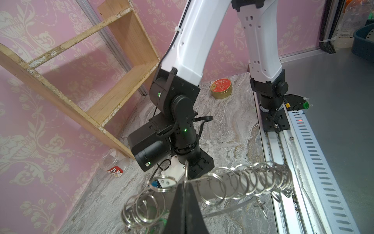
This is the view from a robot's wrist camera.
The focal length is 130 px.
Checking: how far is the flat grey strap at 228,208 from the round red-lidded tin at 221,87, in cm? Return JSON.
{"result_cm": 44.0}
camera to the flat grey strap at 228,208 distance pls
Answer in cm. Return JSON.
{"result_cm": 33.6}
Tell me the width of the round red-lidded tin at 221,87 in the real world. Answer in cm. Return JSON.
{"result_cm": 9.5}
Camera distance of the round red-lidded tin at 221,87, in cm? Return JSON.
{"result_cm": 60.7}
